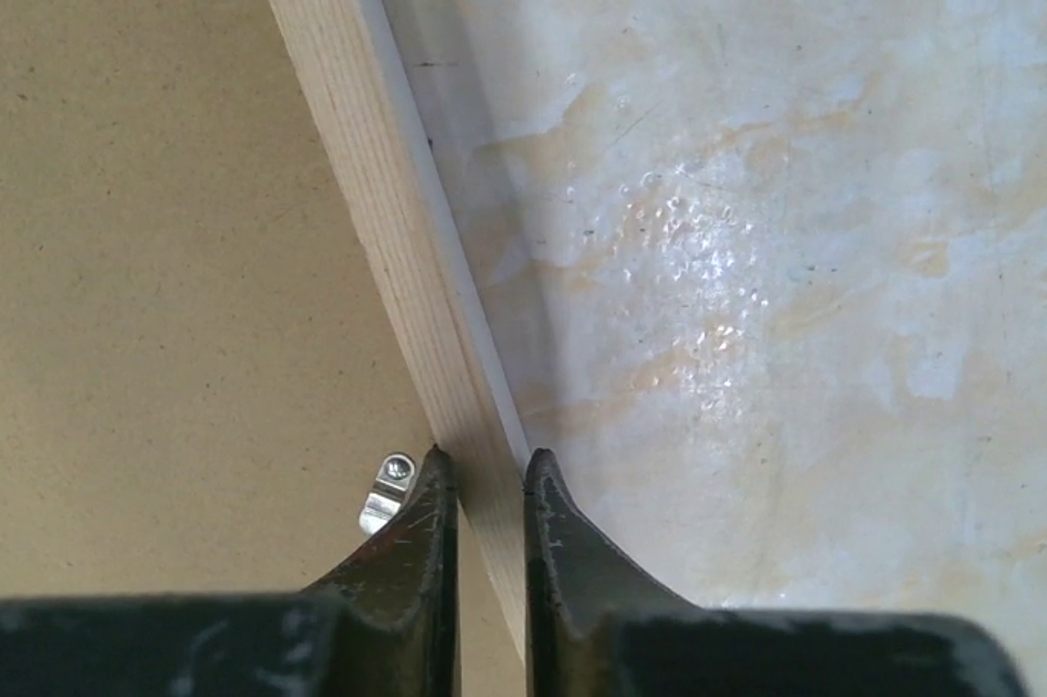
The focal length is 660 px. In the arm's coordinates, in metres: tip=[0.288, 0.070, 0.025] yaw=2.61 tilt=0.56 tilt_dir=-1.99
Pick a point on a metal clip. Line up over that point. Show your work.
Metal clip: at (396, 473)
Spot straight below the gripper: (504, 438)
Gap right in the picture ≈ -0.028 m
Gap up in the picture ≈ -0.011 m
Picture right, in the arm's axes = (cos(yaw), sin(yaw)) = (cos(2.61), sin(2.61)) = (-0.862, 0.507)
Picture up, in the arm's axes = (-sin(yaw), cos(yaw)) = (-0.507, -0.862)
Move = gap right × picture right + gap up × picture up = -0.028 × (-0.862, 0.507) + (-0.011) × (-0.507, -0.862) = (0.030, -0.005) m
Target = tip + move = (0.288, 0.070) + (0.030, -0.005) = (0.318, 0.065) m
Distance to move = √(0.030² + (-0.005)²) = 0.030 m
Lined up to begin with (within 0.02 m)? 0.030 ≥ 0.02, so no
